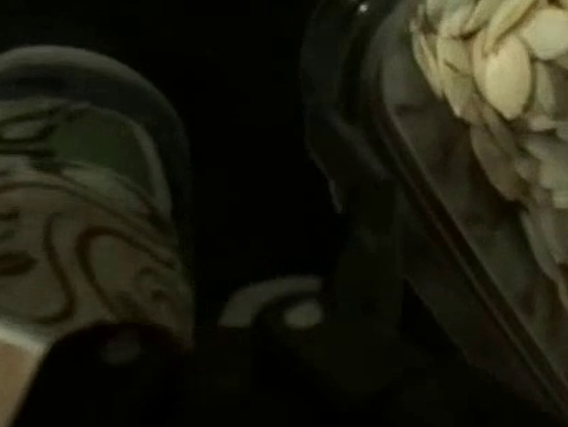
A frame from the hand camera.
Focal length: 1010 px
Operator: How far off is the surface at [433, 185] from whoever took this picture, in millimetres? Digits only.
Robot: 197
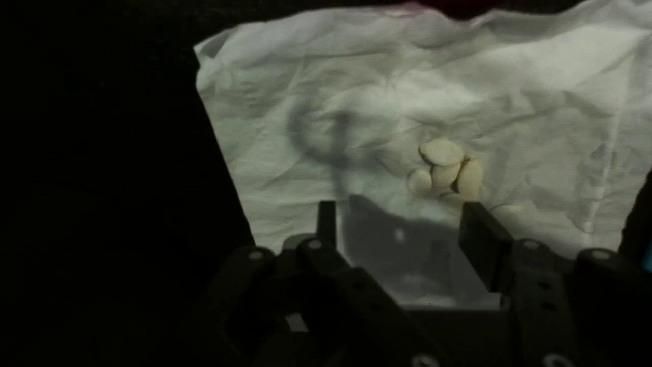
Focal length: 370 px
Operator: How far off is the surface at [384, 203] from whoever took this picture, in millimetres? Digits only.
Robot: 199
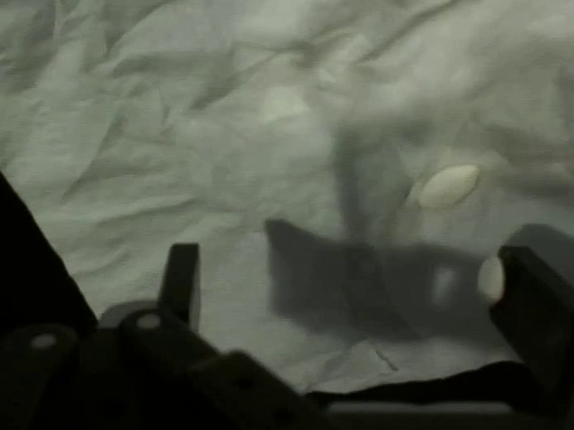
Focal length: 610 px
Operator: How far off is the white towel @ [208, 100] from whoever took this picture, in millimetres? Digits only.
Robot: 182
